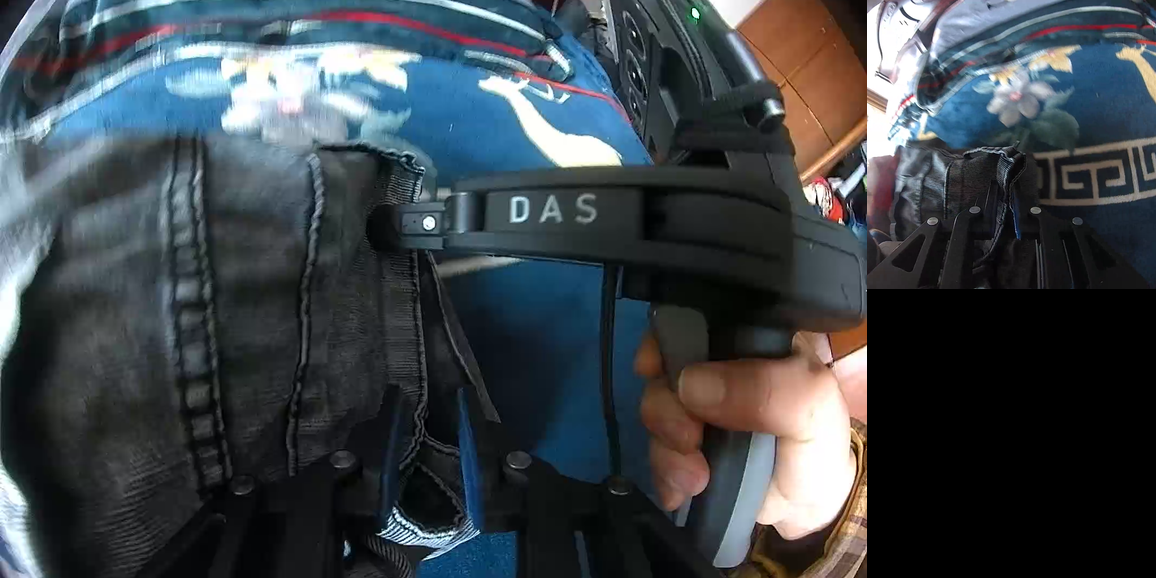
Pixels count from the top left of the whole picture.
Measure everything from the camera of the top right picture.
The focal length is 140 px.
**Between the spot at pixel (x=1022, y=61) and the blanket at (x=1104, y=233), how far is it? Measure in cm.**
Around 30.3 centimetres, point to point.

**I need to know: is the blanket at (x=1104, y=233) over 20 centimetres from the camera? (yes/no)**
no

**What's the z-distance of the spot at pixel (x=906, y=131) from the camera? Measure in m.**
The depth is 0.522 metres.

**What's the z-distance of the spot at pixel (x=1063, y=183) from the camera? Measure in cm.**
The depth is 13.7 centimetres.

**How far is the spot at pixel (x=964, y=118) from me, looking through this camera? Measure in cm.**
Looks like 27.6 centimetres.

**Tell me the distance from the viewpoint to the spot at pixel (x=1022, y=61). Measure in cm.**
The depth is 23.8 centimetres.

